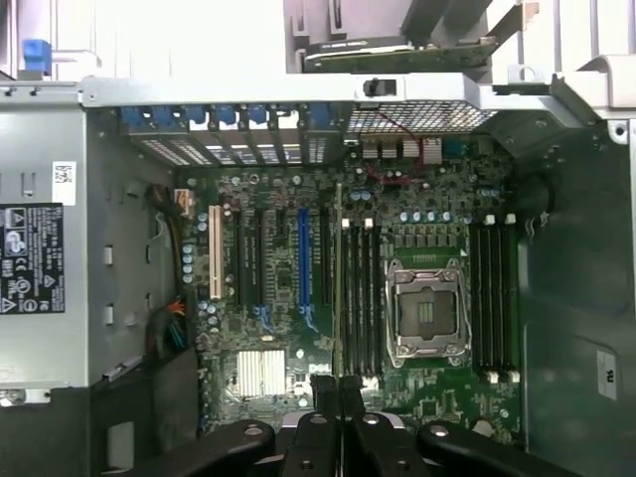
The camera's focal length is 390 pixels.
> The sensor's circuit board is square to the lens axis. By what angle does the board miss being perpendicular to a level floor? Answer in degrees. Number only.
83
